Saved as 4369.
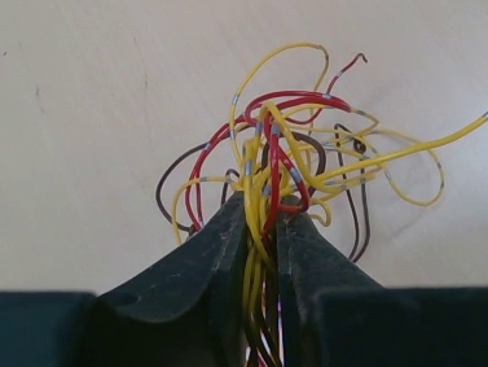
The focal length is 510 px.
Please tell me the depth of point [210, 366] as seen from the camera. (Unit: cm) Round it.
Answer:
Point [210, 366] is at a depth of 8 centimeters.
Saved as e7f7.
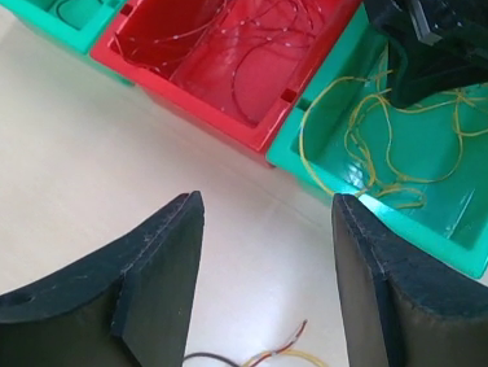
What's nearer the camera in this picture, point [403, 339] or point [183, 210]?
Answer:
In this photo, of point [403, 339] and point [183, 210], the one closer to the camera is point [403, 339].
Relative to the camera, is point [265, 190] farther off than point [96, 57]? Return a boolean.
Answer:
true
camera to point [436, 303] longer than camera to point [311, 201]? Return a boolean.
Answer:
false
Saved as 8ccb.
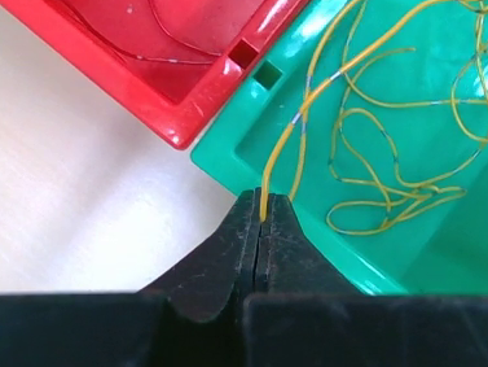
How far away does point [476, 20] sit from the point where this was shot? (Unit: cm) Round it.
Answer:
Point [476, 20] has a depth from the camera of 22 centimeters.
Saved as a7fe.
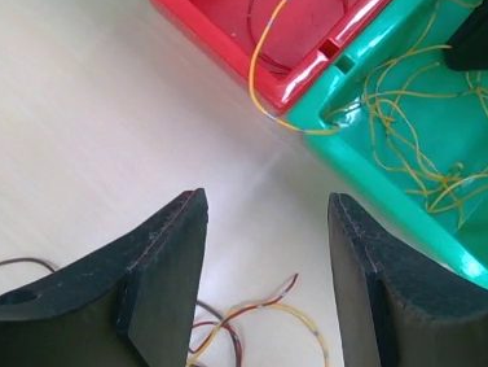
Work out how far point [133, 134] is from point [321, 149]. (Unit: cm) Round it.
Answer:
Measured point to point, point [133, 134] and point [321, 149] are 13 centimeters apart.
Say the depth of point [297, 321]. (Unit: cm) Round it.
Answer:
The depth of point [297, 321] is 28 centimeters.
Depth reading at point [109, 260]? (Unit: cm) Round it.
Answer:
The camera sees point [109, 260] at a depth of 10 centimeters.
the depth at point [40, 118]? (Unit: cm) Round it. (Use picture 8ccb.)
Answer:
Point [40, 118] has a depth from the camera of 23 centimeters.
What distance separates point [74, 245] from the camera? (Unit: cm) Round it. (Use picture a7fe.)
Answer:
The distance between the lens and point [74, 245] is 29 centimeters.
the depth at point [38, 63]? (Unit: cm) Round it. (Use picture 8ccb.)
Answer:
Judging by eye, point [38, 63] is 22 centimeters from the camera.
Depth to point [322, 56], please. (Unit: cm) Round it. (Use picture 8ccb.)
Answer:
Seen from the camera, point [322, 56] lies at a depth of 22 centimeters.
